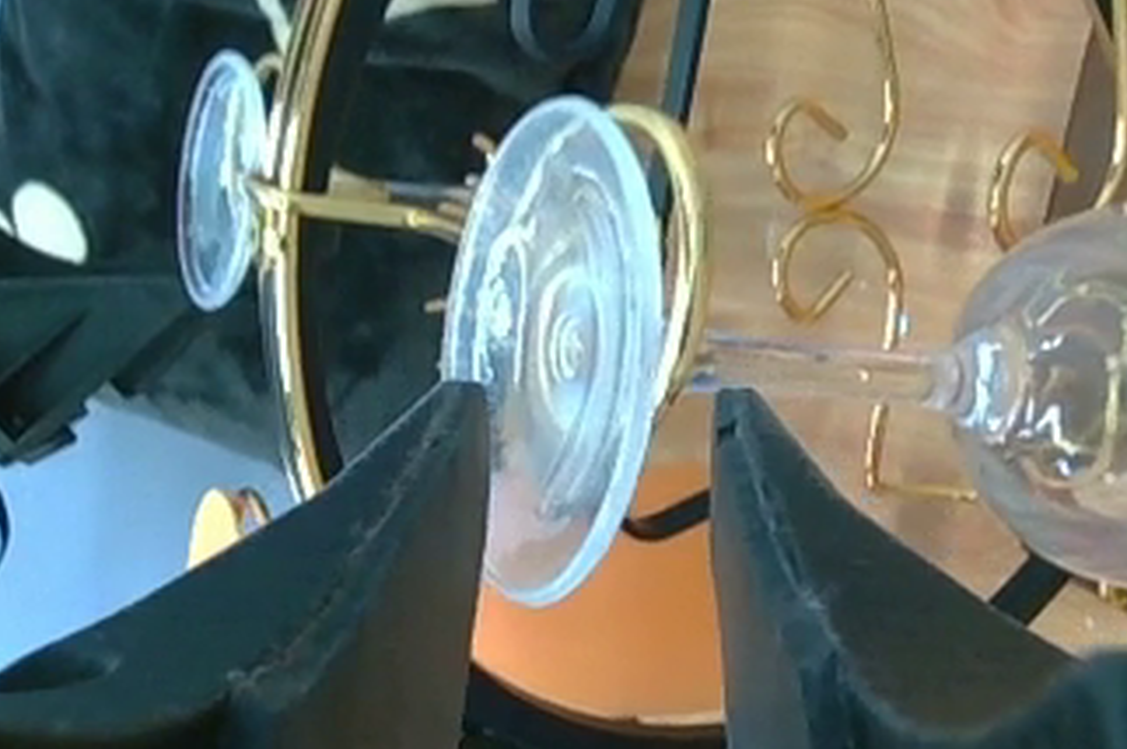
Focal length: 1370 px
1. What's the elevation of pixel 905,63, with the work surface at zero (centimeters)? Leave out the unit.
0.0
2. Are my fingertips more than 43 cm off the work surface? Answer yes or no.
No
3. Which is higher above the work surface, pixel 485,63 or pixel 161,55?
pixel 161,55
